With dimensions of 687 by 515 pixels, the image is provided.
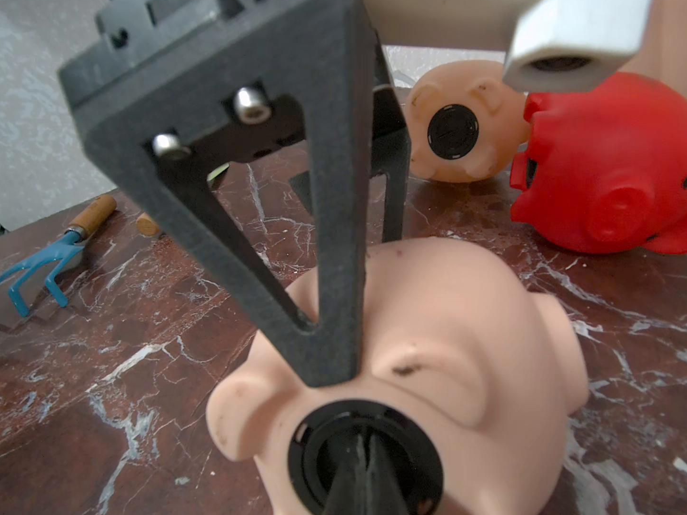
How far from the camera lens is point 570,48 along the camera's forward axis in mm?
83

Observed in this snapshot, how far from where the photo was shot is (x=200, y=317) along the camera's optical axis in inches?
10.26

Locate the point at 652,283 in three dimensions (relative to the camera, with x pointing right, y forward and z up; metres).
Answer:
(0.201, 0.196, -0.016)

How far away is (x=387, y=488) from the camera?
0.070m

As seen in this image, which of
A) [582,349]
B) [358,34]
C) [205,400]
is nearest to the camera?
[358,34]

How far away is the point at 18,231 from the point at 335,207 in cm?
59.8

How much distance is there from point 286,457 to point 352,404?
0.027 meters

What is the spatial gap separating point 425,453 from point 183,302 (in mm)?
252

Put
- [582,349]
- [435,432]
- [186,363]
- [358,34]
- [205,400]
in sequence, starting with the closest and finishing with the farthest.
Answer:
[358,34] < [435,432] < [582,349] < [205,400] < [186,363]

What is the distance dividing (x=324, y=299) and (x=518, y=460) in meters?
0.065

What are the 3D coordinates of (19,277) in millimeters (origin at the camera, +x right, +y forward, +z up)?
(-315, 331, -18)

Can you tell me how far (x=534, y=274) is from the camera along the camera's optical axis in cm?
22.2

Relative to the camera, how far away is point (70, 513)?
168 millimetres

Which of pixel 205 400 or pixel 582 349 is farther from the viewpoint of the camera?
pixel 205 400

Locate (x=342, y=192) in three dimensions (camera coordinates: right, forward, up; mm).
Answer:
(0, 67, 13)

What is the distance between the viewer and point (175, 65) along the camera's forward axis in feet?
0.210

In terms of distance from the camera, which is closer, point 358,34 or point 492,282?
point 358,34

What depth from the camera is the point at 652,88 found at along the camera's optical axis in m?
0.180

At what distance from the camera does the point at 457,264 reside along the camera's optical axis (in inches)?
3.78

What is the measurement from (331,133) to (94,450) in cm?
22.9

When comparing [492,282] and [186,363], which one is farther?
[186,363]

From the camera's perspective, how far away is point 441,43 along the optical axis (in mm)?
112

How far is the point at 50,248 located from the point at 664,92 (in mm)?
524
